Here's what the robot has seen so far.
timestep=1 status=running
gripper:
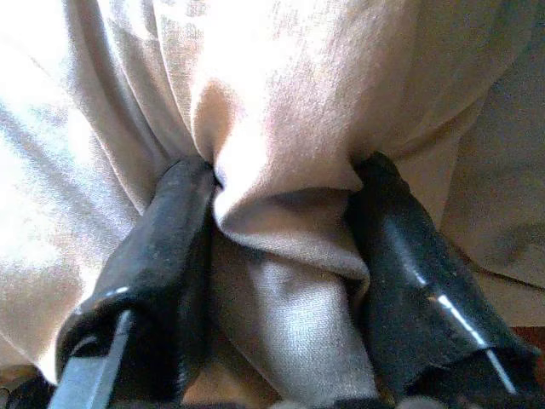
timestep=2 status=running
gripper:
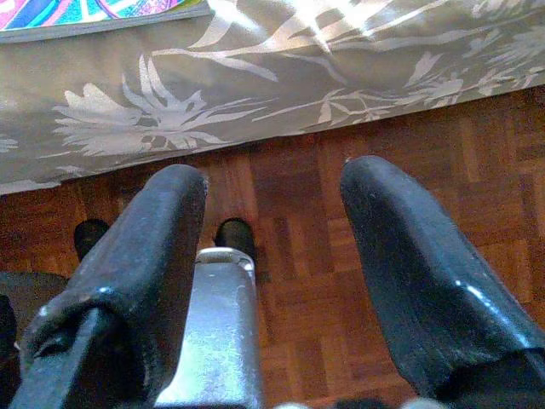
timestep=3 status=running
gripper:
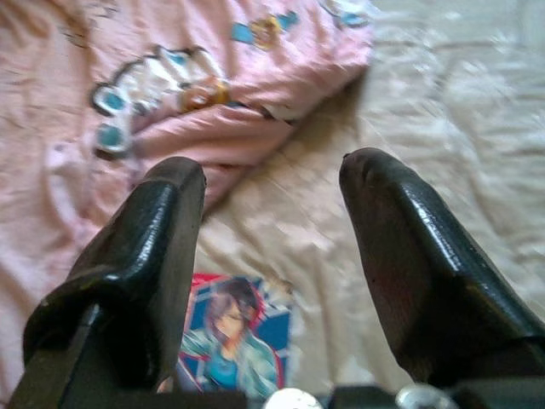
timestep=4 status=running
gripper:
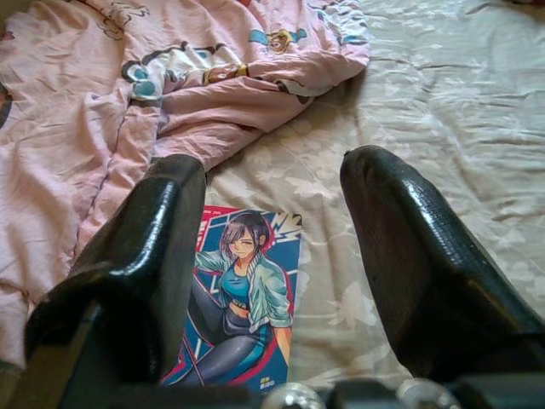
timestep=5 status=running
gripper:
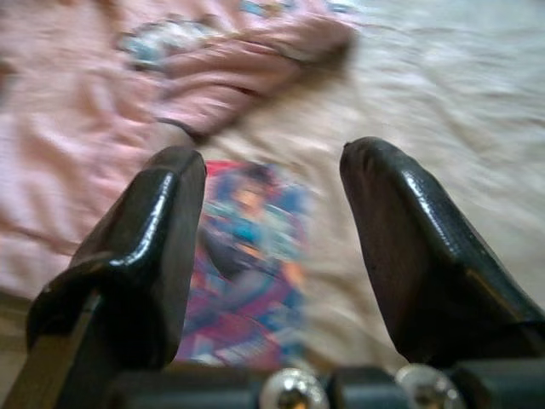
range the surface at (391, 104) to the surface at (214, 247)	33.2 cm.
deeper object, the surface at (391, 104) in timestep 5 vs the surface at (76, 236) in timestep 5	The surface at (391, 104) in timestep 5.
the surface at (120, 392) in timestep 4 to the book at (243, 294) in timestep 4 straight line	26.2 cm.
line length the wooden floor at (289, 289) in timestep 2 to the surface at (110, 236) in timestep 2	67.7 cm.
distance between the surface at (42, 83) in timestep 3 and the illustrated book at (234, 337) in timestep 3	45.0 cm.
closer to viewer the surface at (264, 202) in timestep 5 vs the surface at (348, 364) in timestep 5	The surface at (348, 364) in timestep 5.
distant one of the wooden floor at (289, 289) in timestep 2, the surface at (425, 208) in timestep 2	The wooden floor at (289, 289) in timestep 2.
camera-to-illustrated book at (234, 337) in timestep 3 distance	30.7 cm.
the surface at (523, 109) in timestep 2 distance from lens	68.6 cm.
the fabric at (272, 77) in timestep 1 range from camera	5.7 cm.
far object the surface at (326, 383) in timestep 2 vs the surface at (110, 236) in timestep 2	The surface at (326, 383) in timestep 2.
